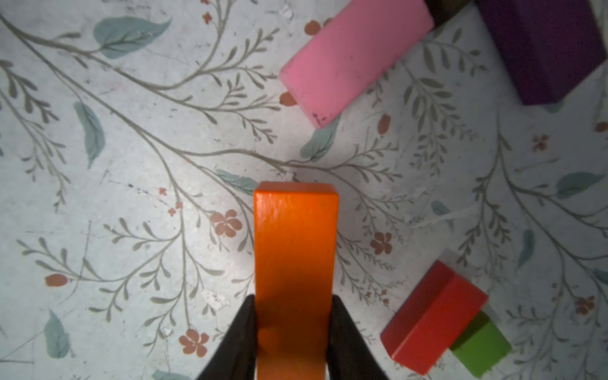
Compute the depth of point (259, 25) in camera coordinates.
9.4 centimetres
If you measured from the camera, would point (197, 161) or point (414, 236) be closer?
point (197, 161)
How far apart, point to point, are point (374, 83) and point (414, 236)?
8.3 centimetres
